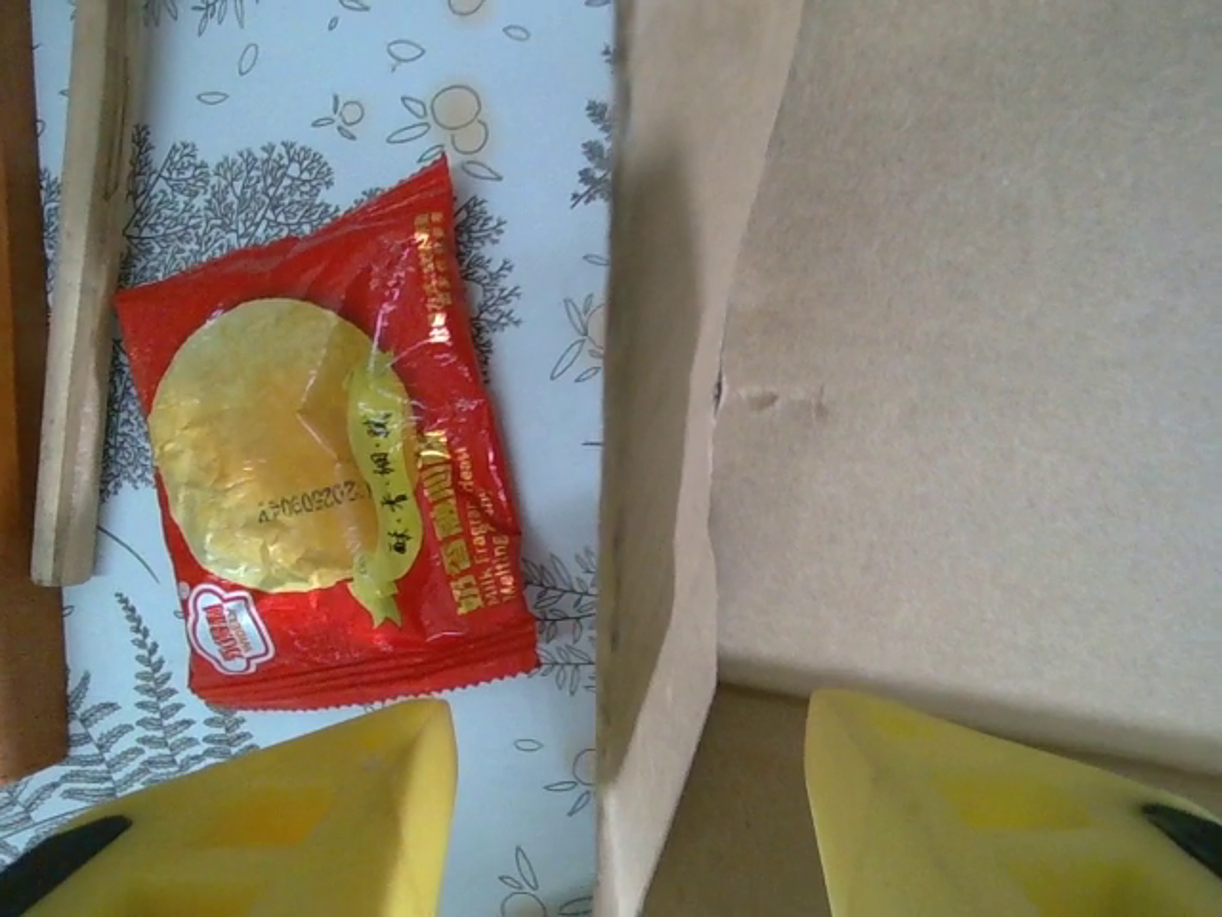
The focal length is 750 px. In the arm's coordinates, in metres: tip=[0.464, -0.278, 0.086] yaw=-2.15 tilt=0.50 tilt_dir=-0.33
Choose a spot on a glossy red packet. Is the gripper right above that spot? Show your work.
Glossy red packet: at (325, 505)
Where the gripper would land: (667, 639)
Offset right in the picture ≈ -0.069 m
Offset up in the picture ≈ 0.028 m
Picture right, in the arm's axes = (cos(yaw), sin(yaw)) = (cos(-2.15), sin(-2.15)) = (-0.547, -0.837)
Picture up, in the arm's axes = (-sin(yaw), cos(yaw)) = (0.837, -0.547)
Move = offset right × picture right + offset up × picture up = -0.069 × (-0.547, -0.837) + 0.028 × (0.837, -0.547) = (0.061, 0.042) m
Goal = tip + move = (0.464, -0.278) + (0.061, 0.042) = (0.525, -0.236) m
Length of the move = √(0.061² + 0.042²) = 0.074 m
Lined up (within 0.02 m)? 0.074 ≥ 0.02, so no
